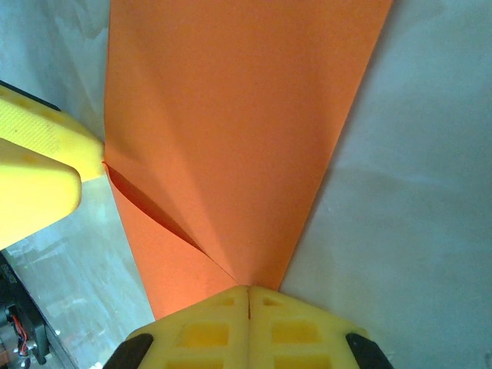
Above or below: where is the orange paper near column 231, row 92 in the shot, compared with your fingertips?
above
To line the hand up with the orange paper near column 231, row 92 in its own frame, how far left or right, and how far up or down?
left 0.4 cm; up 6.0 cm
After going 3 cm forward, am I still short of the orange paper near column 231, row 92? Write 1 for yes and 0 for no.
0
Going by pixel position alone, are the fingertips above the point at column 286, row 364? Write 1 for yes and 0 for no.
1
